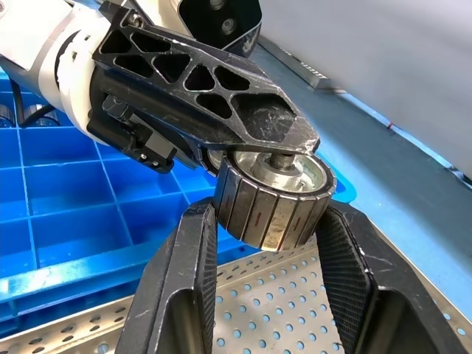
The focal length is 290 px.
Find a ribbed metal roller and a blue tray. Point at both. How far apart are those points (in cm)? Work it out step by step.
Ribbed metal roller: at (273, 197), depth: about 7.5 cm
Blue tray: at (87, 214), depth: about 20.8 cm
Gap in the image plane: about 11.7 cm
Depth gap = 20.8 - 7.5 = 13.3 cm
Total distance = sqrt(gap in the image plane^2 + depth gap^2) = sqrt(11.7^2 + 13.3^2) = 17.7 cm
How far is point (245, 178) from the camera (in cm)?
7.7
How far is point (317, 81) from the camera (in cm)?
72.1
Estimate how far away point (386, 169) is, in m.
0.51
